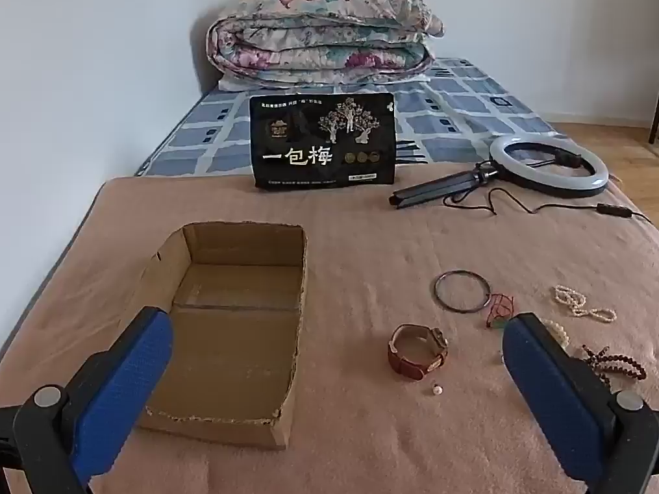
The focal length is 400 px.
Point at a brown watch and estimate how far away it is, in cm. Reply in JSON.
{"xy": [424, 341], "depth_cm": 39.2}
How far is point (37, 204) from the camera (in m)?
0.472
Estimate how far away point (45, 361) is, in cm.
34.7
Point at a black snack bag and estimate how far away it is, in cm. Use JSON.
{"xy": [305, 139], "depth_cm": 63.9}
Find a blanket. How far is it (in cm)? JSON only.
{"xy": [356, 31], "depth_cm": 116.1}
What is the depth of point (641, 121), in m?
1.792
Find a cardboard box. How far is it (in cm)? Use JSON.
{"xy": [229, 283], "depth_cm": 47.0}
